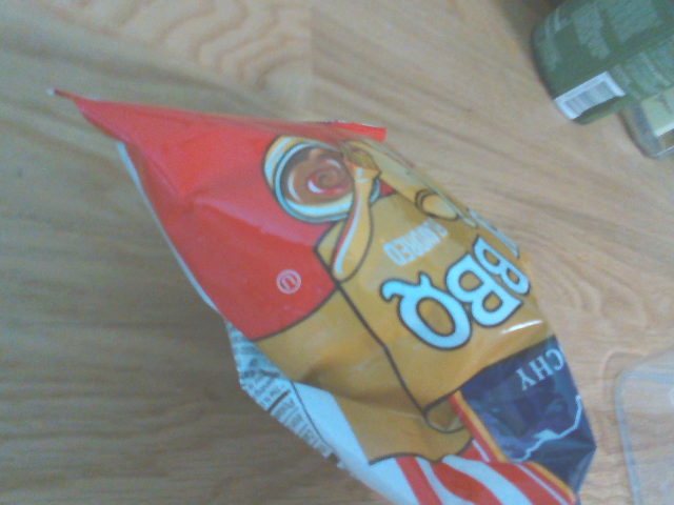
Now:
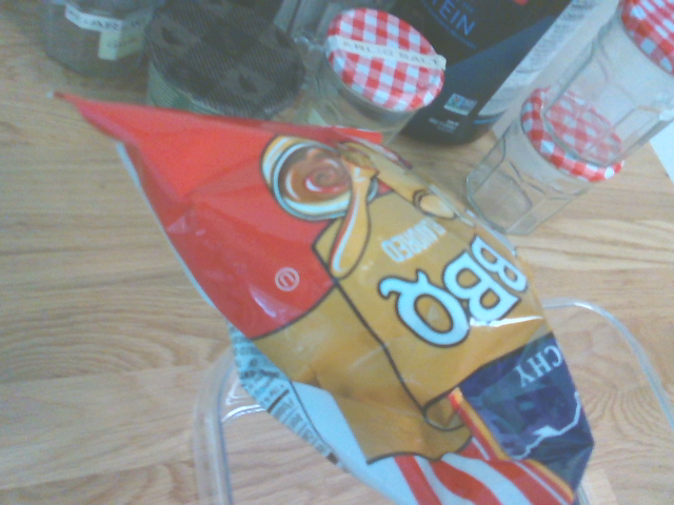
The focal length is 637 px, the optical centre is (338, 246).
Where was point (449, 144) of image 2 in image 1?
out of view
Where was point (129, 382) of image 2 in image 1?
[557, 310]
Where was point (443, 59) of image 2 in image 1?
out of view
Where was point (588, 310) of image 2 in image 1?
out of view
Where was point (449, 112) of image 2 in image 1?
out of view
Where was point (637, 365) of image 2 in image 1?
out of view
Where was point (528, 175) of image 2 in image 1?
out of view
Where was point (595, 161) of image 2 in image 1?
out of view
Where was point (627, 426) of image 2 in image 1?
out of view
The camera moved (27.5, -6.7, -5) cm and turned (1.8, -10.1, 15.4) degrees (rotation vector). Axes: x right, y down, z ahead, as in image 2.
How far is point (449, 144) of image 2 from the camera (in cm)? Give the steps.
Match in image 1: out of view, so can't triangulate
Depth: about 51.9 cm
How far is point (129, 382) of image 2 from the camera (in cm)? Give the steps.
Match in image 1: (557, 310)
Lens distortion: small
With the camera's turn undone = (557, 310) rotated by (-1.8, 10.1, -15.4) degrees = (705, 255)
Disparity in x = 705 - 129 = 576 px
Pixels from centre = 705 - 338 = 367 px
Depth = (focal length * move right - pixels from centre * move ahead) / disparity = (637 * 27.5 - 367 * (-5)) / 576 = (17517.5 - (-1835)) / 576 = 19352.5 / 576 = 33.6 cm
